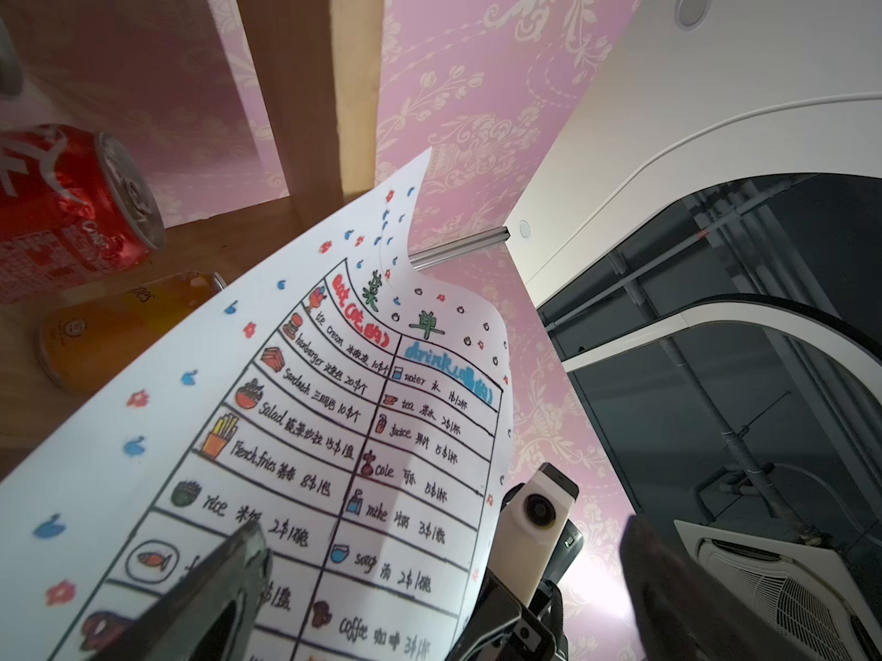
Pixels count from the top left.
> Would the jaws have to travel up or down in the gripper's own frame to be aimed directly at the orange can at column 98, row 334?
Down
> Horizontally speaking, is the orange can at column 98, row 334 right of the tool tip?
No
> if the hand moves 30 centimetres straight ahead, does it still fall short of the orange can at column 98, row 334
No
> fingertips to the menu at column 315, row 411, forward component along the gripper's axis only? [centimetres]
6.6 centimetres
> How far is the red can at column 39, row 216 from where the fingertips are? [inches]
7.7 inches
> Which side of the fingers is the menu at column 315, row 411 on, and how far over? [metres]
0.057 metres left
